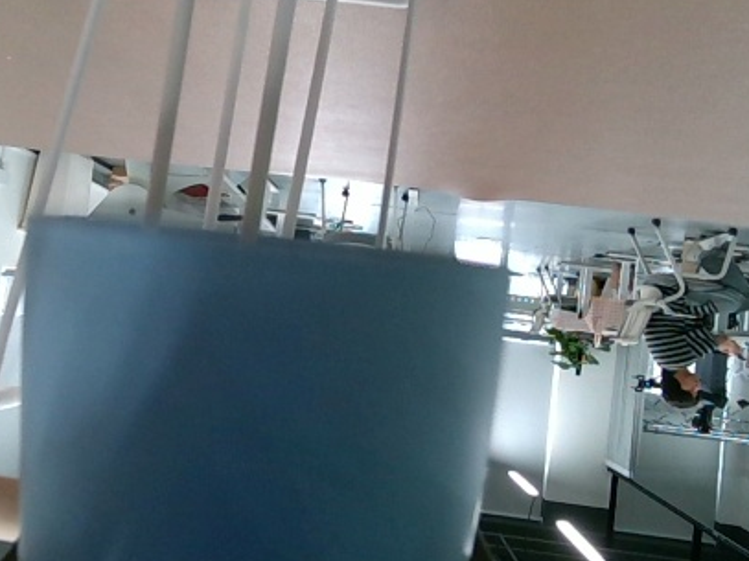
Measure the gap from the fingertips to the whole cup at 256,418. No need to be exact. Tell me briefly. The separation between the fingertips and the whole cup at 256,418 measures 9 cm.
